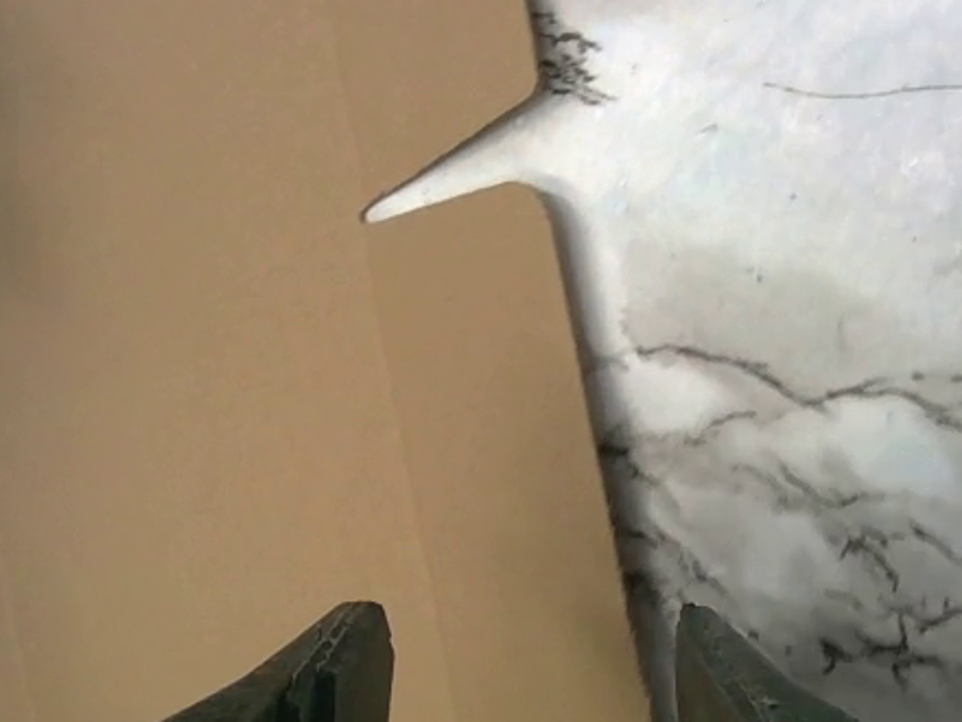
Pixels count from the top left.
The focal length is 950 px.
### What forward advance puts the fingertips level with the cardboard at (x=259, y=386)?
Approx. 10 centimeters.

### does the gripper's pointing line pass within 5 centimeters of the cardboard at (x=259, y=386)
Nope.

